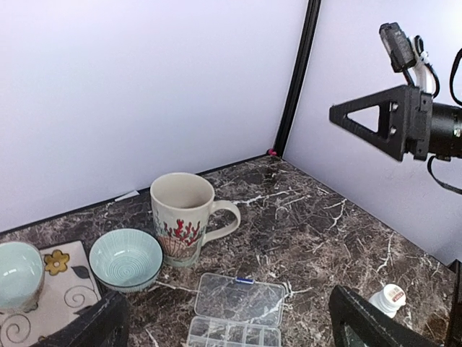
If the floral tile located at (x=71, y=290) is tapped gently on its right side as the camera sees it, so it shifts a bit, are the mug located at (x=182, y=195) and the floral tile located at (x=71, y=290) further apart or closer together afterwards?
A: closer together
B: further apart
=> B
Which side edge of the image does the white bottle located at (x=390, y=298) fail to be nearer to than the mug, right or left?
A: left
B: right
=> A
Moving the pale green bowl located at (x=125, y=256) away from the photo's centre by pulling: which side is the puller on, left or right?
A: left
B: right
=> A
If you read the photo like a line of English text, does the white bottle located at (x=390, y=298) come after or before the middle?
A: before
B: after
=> B
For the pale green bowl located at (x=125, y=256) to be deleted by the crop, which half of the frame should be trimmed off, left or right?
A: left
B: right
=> A
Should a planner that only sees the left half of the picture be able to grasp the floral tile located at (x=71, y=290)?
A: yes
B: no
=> A
